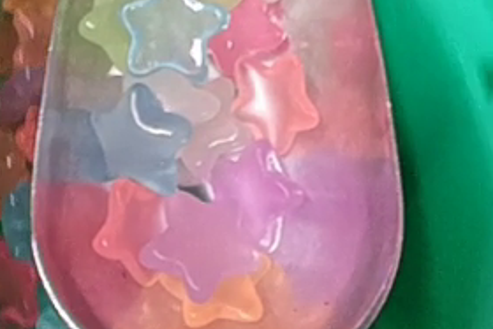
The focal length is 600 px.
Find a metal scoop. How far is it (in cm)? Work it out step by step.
Position in the image: (268, 196)
Endpoints: (35, 216), (400, 202)
Apparent span = √((400 − 35)² + (216 − 202)²) = 365 px
Real span ≈ 6.1 cm
Distance from the camera = focal length × real span ÷ apparent span = 600 × 6.1 ÷ 365 = 10.0 cm
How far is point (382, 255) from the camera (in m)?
0.09
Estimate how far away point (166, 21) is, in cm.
11.1
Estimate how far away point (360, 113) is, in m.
0.10
